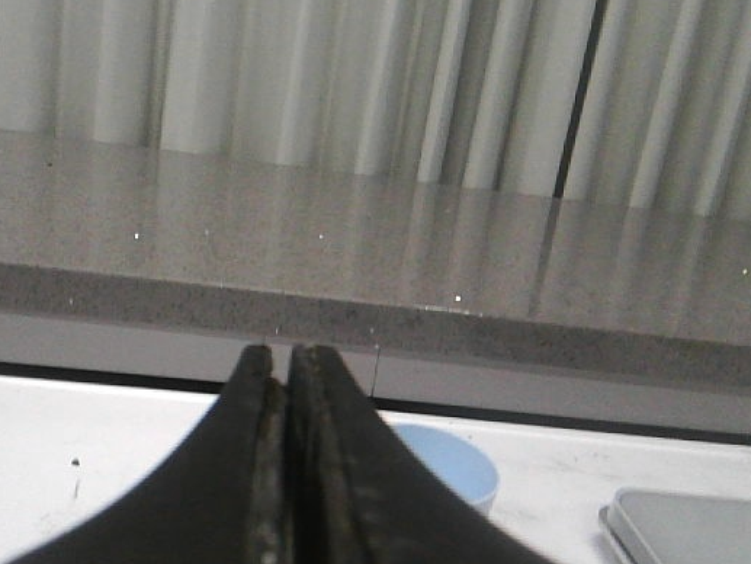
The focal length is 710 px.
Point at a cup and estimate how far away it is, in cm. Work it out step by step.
Location: (455, 462)
Endpoints: (411, 423), (496, 494)
Size in the image = sqrt((496 - 411)**2 + (494 - 423)**2) = 111 px
Physical size ~ 6.3 cm
Depth = focal length * physical size / size in the image = 710 * 6.3 / 111 = 40.3 cm
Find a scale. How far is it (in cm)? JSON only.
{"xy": [689, 544], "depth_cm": 41.9}
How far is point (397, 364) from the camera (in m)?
0.608
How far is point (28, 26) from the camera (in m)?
1.053
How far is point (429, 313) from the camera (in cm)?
58.7
